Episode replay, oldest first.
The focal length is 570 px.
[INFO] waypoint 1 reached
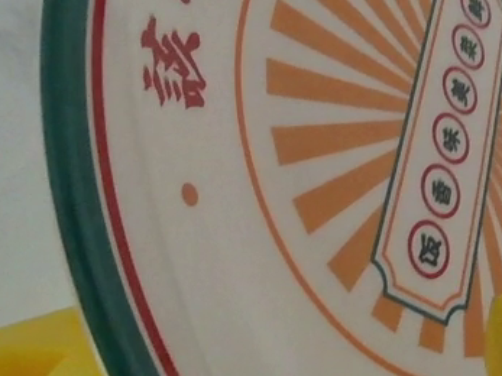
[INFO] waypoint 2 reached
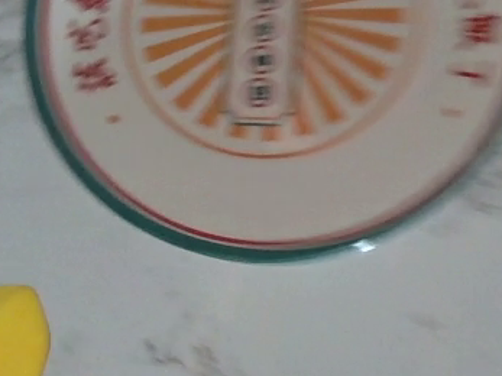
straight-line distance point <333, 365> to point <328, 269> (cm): 3.6
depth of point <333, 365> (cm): 22.0
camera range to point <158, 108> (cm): 23.4
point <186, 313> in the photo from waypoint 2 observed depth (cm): 23.3
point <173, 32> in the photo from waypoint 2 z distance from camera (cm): 24.0
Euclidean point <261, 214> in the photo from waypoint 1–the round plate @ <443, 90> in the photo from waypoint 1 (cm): 6.9
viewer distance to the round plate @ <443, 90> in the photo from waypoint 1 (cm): 15.7
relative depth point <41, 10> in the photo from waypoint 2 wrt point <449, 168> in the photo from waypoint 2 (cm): 3.5
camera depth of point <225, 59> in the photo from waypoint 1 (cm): 12.9
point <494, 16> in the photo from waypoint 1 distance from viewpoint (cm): 16.7
